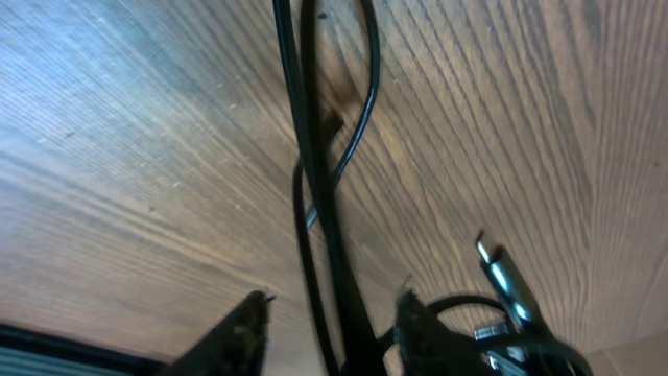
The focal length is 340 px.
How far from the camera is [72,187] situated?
0.202m

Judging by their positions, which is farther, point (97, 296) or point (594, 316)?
point (594, 316)

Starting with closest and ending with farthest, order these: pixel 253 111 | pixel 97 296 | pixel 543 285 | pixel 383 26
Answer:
pixel 383 26 → pixel 253 111 → pixel 97 296 → pixel 543 285

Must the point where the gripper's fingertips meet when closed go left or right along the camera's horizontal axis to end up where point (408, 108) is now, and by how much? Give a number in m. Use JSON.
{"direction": "right", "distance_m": 0.043}

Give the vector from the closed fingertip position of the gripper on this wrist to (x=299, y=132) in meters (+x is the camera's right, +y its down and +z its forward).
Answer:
(-0.020, -0.066, 0.102)

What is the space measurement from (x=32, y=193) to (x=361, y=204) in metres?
0.207

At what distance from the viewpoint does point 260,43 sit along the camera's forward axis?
0.159m

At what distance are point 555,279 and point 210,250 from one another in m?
0.391

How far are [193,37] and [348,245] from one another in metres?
0.193

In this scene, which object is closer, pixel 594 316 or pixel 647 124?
pixel 647 124

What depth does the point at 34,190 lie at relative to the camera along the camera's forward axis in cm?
19.9

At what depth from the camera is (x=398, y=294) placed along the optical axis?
0.366 meters

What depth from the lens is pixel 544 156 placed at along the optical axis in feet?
0.798

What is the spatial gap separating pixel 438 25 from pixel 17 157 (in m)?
0.232

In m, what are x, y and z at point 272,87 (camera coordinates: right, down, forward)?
(-0.032, -0.052, 0.176)

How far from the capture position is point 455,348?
6.3 cm

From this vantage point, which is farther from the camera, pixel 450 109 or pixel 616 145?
pixel 616 145

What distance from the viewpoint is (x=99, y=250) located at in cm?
24.5

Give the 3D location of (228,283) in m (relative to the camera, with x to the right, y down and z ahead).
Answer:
(-0.096, 0.084, 0.301)

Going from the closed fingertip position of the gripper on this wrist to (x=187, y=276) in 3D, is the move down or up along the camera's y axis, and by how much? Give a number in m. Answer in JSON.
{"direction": "down", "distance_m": 0.040}

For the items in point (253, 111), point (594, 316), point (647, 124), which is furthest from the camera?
point (594, 316)

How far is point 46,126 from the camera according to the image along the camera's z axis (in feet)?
0.565

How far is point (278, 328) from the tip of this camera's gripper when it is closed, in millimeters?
318

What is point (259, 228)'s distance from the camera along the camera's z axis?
0.831 ft

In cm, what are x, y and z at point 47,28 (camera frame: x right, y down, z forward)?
(-12.1, -6.7, 14.2)

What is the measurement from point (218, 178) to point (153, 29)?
91 mm

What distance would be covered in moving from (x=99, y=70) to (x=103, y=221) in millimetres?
113
